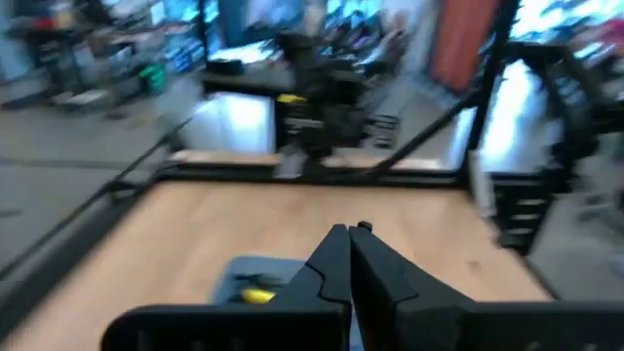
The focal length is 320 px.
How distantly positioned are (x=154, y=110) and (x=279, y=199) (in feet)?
12.606

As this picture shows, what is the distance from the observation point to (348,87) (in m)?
0.515

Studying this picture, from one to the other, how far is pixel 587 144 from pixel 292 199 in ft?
2.258

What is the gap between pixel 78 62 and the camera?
3.630 metres

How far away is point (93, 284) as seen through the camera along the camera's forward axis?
18.73 inches

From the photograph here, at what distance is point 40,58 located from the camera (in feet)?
11.532

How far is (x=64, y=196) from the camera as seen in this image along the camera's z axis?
2.202 m

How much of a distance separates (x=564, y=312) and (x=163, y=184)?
0.806m

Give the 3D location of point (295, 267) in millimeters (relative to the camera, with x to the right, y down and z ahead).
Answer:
(-28, 135, 481)

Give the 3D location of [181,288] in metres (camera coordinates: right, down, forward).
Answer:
(-0.200, 0.164, 0.474)

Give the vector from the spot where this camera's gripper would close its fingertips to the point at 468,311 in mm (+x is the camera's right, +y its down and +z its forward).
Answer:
(8, -3, -72)

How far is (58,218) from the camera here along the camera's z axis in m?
1.975

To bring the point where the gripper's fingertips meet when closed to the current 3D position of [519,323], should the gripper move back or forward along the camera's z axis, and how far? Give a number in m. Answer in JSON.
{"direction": "back", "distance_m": 0.074}

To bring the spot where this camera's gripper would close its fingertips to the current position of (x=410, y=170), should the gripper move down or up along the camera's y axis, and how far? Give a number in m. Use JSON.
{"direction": "up", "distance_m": 0.041}

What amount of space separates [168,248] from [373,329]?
0.552m

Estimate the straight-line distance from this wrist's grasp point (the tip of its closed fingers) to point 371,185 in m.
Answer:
0.663

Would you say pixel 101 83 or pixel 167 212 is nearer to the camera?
pixel 167 212

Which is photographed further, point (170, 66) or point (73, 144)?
point (170, 66)

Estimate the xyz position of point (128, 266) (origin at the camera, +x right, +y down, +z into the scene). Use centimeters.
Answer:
(-30.3, 14.3, 51.0)

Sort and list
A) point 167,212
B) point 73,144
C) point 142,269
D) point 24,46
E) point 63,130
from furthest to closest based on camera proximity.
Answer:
point 24,46 → point 63,130 → point 73,144 → point 167,212 → point 142,269

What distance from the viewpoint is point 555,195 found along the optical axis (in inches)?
30.01

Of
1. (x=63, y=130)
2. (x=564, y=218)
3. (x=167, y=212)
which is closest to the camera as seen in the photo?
(x=167, y=212)

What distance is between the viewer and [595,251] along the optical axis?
171.7cm

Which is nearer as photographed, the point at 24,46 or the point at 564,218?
the point at 564,218

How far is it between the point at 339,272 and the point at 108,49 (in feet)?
15.400

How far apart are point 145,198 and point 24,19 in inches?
164.56

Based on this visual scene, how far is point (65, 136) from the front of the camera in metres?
3.144
